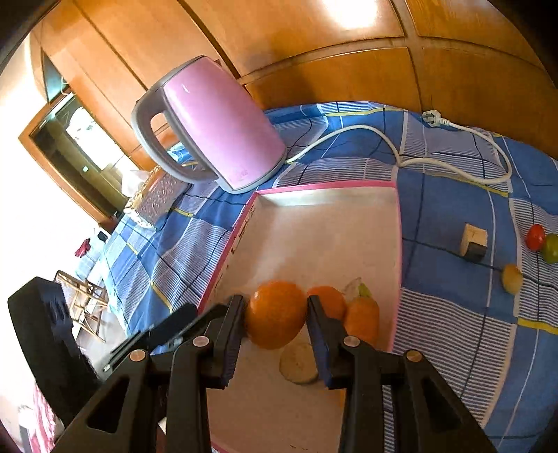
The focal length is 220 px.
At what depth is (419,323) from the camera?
0.14 metres

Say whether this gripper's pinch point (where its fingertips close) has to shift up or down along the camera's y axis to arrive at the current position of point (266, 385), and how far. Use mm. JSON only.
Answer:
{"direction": "down", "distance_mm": 95}

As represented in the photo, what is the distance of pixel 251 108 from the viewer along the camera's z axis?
0.940 feet

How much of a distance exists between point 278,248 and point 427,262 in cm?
16.7

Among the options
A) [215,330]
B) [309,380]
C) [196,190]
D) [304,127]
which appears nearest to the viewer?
[215,330]

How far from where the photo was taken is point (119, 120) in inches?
29.79

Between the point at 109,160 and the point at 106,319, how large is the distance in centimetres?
268.2

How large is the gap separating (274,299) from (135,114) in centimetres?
30.1

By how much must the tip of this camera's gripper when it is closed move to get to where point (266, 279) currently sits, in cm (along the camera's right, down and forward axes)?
(-0.9, 0.4, 10.7)

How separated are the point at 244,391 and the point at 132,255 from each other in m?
0.49

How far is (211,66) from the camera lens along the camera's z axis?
22.6cm

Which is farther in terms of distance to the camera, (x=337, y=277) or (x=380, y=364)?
(x=337, y=277)

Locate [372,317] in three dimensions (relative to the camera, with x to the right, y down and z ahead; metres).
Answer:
(0.073, 0.056, 0.140)

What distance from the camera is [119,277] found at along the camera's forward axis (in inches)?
18.04

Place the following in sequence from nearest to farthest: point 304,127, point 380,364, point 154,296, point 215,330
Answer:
1. point 380,364
2. point 215,330
3. point 154,296
4. point 304,127

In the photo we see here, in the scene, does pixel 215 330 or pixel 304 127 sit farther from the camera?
pixel 304 127

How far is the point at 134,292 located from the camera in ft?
1.23

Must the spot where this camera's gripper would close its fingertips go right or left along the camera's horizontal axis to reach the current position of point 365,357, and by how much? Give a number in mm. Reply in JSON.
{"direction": "right", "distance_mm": 33}

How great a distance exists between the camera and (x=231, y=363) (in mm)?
76

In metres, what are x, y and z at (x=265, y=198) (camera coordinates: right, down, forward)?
(-0.011, -0.062, 0.293)

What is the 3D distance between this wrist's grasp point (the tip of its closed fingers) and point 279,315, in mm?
33

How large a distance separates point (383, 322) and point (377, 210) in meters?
0.12

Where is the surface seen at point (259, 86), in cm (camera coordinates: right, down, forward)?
(-3.3, -35.9, 39.4)

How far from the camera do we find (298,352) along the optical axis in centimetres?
15.1

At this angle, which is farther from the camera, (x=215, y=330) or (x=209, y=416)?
(x=209, y=416)

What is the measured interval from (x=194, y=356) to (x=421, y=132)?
0.39m

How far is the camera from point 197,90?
0.761 ft
